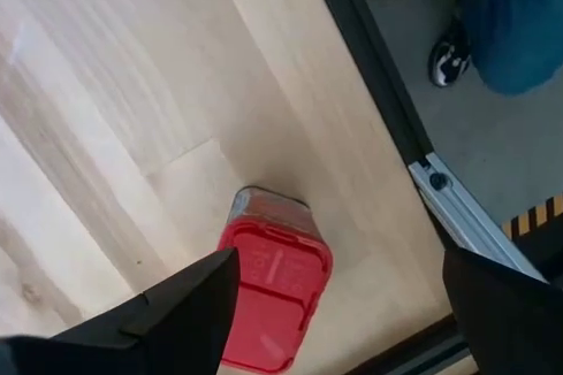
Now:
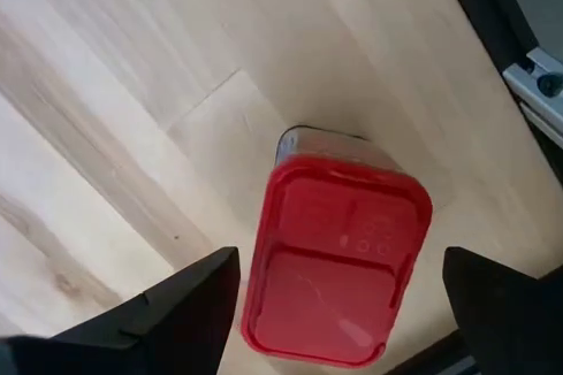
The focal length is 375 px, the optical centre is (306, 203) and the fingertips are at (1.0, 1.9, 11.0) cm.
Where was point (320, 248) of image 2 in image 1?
[255, 283]
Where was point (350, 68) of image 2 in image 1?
[296, 146]
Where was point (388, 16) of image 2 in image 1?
[327, 112]
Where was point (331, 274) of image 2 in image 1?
[259, 302]
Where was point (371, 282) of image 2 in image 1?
[287, 310]
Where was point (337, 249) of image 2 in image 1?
[266, 284]
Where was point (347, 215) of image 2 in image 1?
[273, 262]
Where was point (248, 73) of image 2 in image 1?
[218, 141]
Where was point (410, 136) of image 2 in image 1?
[337, 203]
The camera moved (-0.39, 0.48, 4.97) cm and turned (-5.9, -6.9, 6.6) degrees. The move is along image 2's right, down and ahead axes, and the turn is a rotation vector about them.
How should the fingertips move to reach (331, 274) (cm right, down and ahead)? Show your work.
In image 1: (259, 302)
Lens distortion: small
With the camera's turn undone = (259, 302) rotated by (5.9, 6.9, -6.6) degrees = (314, 263)
Parallax in x = 314 - 331 = -17 px
Pixels from centre = 314 - 306 = 8 px
Depth = (focal length * move right - pixels from centre * move ahead) / parallax = (375 * (-0.39) - 8 * 4.97) / (-17) = (-146.25 - 39.76) / (-17) = -186.01 / (-17) = 10.9 cm
Right of the camera = (x - centre x) * depth / focal length = (331 - 306) * 10.9 / 375 = 0.7 cm
Down from the camera = (y - centre y) * depth / focal length = (274 - 203) * 10.9 / 375 = 2.1 cm
Offset = (right, down, depth) - fingertips = (0.7, 2.1, 10.9) - (1.0, 1.9, 11.0) = (-0.3, 0.2, -0.1) cm
Between the fingers? yes
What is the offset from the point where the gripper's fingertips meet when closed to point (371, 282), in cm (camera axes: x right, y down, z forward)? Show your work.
In image 1: (287, 310)
Lens distortion: small
With the camera's turn undone = (287, 310) rotated by (5.9, 6.9, -6.6) degrees = (342, 268)
Parallax in x = 342 - 371 = -29 px
Pixels from centre = 342 - 306 = 36 px
Depth = (focal length * move right - pixels from centre * move ahead) / parallax = (375 * (-0.39) - 36 * 4.97) / (-29) = (-146.25 - 178.92) / (-29) = -325.17 / (-29) = 11.2 cm
Right of the camera = (x - centre x) * depth / focal length = (371 - 306) * 11.2 / 375 = 1.9 cm
Down from the camera = (y - centre y) * depth / focal length = (282 - 203) * 11.2 / 375 = 2.4 cm
Offset = (right, down, depth) - fingertips = (1.9, 2.4, 11.2) - (1.0, 1.9, 11.0) = (0.9, 0.5, 0.2) cm
Between the fingers? yes
